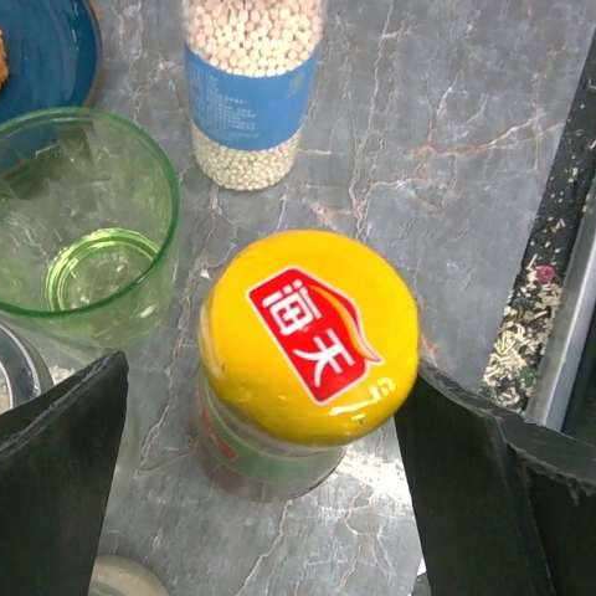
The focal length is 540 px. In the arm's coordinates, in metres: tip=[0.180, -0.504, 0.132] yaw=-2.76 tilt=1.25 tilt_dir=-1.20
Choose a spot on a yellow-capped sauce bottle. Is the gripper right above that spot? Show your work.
Yellow-capped sauce bottle: at (307, 316)
Going straight down, the gripper lands at: (258, 368)
Error right in the image ~ 0.006 m
Error up in the image ~ -0.009 m (as if seen from straight overhead; perspective puts the point's pixel above the landing spot)
Image right, in the arm's axes = (cos(yaw), sin(yaw)) = (cos(-2.76), sin(-2.76)) = (-0.928, -0.372)
Image up, in the arm's axes = (-sin(yaw), cos(yaw)) = (0.372, -0.928)
Move = error right * image right + error up * image up = 0.006 * (-0.928, -0.372) + (-0.009) * (0.372, -0.928) = (-0.009, 0.006) m
Goal = tip + move = (0.180, -0.504) + (-0.009, 0.006) = (0.171, -0.498) m
Length of the move = sqrt((-0.009)**2 + 0.006**2) = 0.011 m
Lined up (within 0.02 m)? 0.011 < 0.02, so yes
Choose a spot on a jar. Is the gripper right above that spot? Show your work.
Jar: at (252, 37)
Going straight down, the gripper lands at: (258, 368)
Error right in the image ~ -0.002 m
Error up in the image ~ 0.123 m
Image right, in the arm's axes = (cos(yaw), sin(yaw)) = (cos(-2.76), sin(-2.76)) = (-0.928, -0.372)
Image up, in the arm's axes = (-sin(yaw), cos(yaw)) = (0.372, -0.928)
Move = error right * image right + error up * image up = -0.002 * (-0.928, -0.372) + 0.123 * (0.372, -0.928) = (0.048, -0.113) m
Goal = tip + move = (0.180, -0.504) + (0.048, -0.113) = (0.228, -0.617) m
Length of the move = sqrt(0.048**2 + (-0.113)**2) = 0.123 m
Lined up (within 0.02 m)? 0.123 >= 0.02, so no
